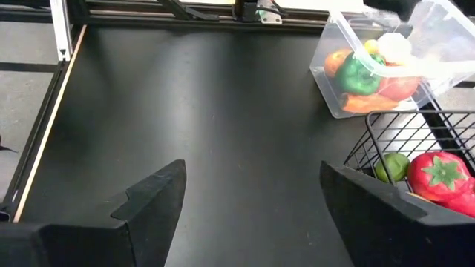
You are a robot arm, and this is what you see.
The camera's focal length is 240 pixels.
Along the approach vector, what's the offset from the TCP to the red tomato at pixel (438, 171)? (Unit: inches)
Approximately 7.4 in.

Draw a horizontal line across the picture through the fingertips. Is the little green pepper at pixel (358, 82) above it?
Yes.

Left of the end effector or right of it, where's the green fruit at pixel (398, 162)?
Right.

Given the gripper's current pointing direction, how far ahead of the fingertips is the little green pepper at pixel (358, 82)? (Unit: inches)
Approximately 12.0 in.

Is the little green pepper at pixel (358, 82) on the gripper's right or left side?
Right.

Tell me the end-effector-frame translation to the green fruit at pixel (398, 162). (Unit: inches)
9.4 in right, 4.7 in down, 9.4 in forward.

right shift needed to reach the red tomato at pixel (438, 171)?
Yes.

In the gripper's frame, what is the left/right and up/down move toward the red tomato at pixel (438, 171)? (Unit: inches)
10.2 in right, 4.2 in down.

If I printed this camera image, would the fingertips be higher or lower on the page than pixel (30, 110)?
Lower.

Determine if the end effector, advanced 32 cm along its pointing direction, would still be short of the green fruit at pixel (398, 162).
No.

